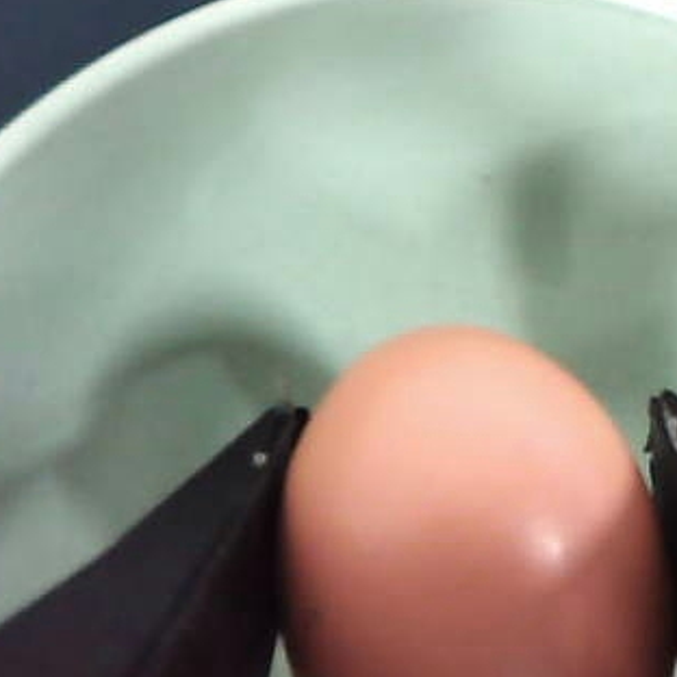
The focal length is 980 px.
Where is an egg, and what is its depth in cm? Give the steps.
Location: (471, 543)
Edges: (283, 521), (656, 521)
Size in the image = 656 - 283 = 373 px
Actual size ≈ 4.0 cm
Distance from the camera = focal length × actual size / size in the image = 980 × 4.0 / 373 = 10.5 cm
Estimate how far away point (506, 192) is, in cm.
13.4
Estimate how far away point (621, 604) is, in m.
0.100
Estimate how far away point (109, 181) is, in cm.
10.6
